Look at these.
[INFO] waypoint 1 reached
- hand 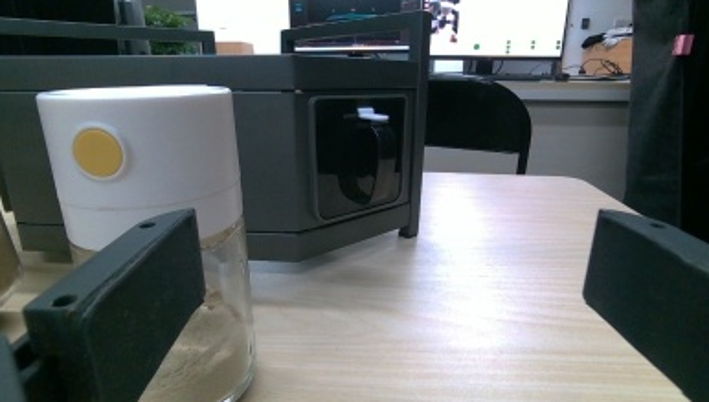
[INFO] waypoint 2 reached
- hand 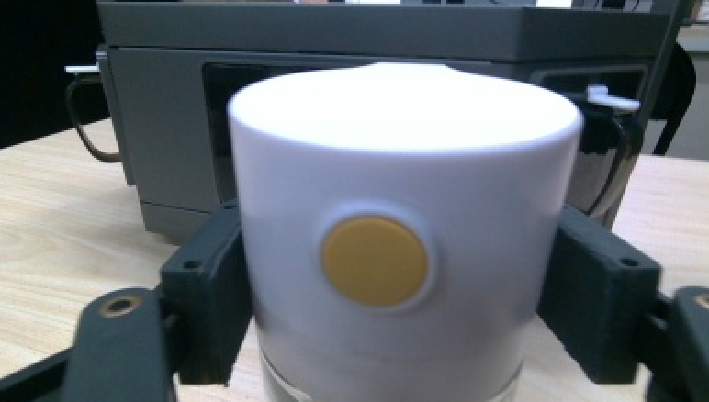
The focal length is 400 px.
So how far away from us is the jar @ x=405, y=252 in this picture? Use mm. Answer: 59 millimetres
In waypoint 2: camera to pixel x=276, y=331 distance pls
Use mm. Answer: 77 millimetres
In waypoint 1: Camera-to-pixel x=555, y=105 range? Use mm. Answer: 1524 millimetres
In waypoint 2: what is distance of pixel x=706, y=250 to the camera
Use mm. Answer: 291 millimetres
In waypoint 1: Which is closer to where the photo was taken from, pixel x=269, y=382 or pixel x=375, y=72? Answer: pixel x=269, y=382
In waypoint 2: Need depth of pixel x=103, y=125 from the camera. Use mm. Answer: 555 millimetres
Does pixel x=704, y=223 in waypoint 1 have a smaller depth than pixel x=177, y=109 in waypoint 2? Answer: no
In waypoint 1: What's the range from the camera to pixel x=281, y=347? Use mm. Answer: 203 millimetres
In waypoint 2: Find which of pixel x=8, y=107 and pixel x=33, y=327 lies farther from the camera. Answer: pixel x=8, y=107
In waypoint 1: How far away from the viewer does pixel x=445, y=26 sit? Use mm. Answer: 1729 millimetres
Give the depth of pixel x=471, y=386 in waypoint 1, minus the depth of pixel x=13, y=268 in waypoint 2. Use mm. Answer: -76 millimetres
